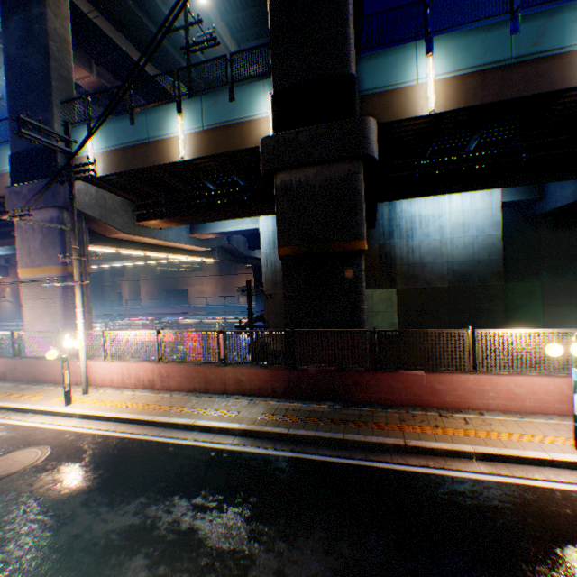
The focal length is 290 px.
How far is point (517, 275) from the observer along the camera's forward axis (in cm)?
1883

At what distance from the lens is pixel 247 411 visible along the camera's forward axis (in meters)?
8.59

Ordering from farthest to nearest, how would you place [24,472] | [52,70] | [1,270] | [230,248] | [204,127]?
[1,270]
[230,248]
[52,70]
[204,127]
[24,472]

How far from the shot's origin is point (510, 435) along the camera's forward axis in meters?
6.66

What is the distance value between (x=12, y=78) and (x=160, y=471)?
19738 mm

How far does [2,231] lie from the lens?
66.5ft

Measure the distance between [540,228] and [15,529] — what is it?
25990mm

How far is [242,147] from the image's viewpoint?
11906 mm

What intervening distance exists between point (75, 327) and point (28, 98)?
448 inches

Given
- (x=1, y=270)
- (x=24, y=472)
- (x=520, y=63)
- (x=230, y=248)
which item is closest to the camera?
(x=24, y=472)

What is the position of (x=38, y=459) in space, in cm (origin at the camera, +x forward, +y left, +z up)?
(703, 610, -416)

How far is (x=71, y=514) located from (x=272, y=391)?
547 centimetres

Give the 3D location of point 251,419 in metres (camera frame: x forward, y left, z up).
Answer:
(8.06, 1.02, -3.67)

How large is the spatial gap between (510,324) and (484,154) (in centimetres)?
1211

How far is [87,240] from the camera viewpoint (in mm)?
14977

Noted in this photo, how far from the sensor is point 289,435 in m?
7.26

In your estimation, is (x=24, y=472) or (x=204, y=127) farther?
(x=204, y=127)

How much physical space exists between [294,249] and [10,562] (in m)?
9.53

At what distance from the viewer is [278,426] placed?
7.59 metres

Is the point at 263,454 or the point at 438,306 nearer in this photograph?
the point at 263,454

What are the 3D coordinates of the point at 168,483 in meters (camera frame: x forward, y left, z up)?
(5.92, 2.47, -4.01)

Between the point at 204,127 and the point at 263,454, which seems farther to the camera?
the point at 204,127

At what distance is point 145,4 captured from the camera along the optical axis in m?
20.3
